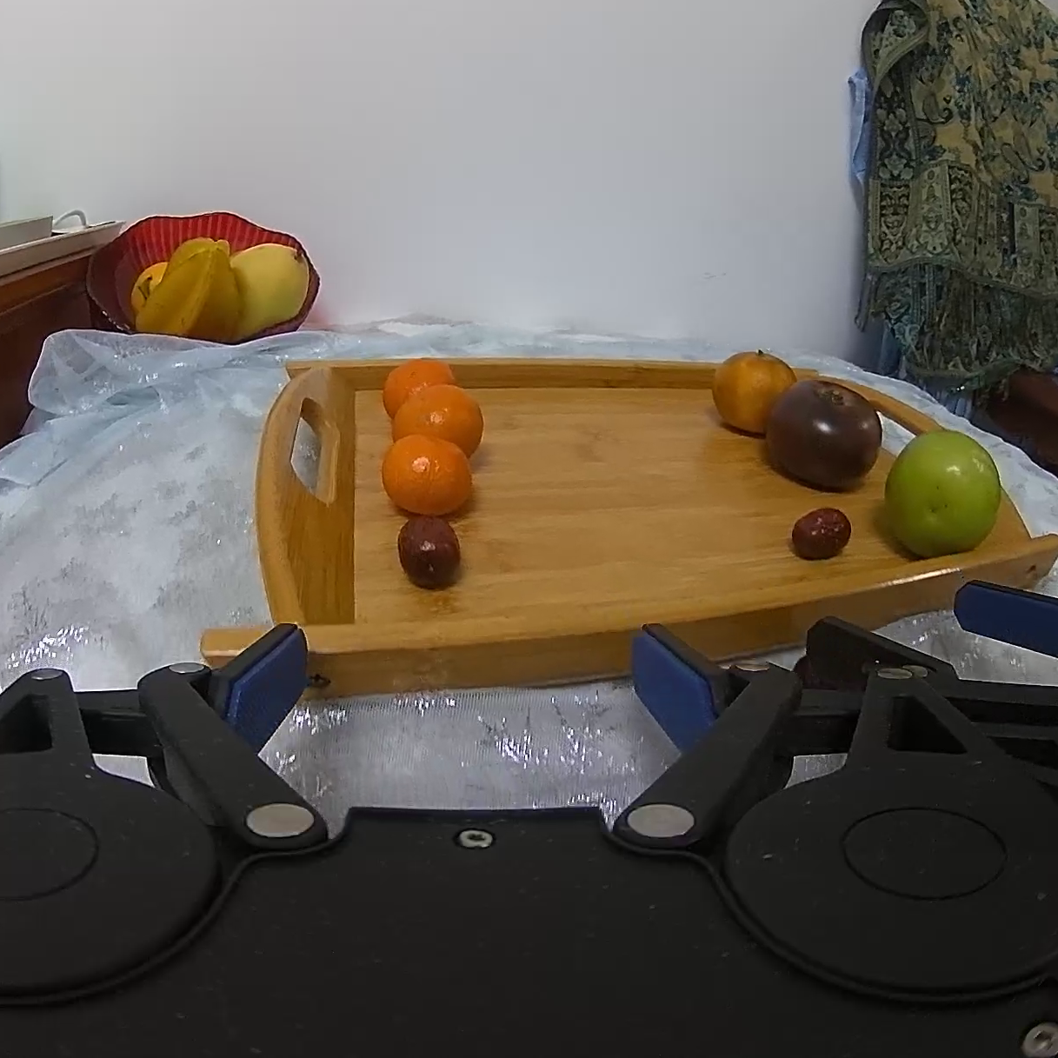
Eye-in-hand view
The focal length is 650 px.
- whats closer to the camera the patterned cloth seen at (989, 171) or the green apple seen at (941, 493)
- It's the green apple.
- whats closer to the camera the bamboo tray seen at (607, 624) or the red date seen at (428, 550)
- It's the bamboo tray.
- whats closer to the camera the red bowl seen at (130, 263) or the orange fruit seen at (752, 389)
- It's the orange fruit.
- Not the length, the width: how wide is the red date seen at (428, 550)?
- Maybe 2.2 centimetres.
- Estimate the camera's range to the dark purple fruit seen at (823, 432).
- 29.1 centimetres.
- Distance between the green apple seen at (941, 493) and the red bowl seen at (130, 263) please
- Best guess: 63.6 centimetres.
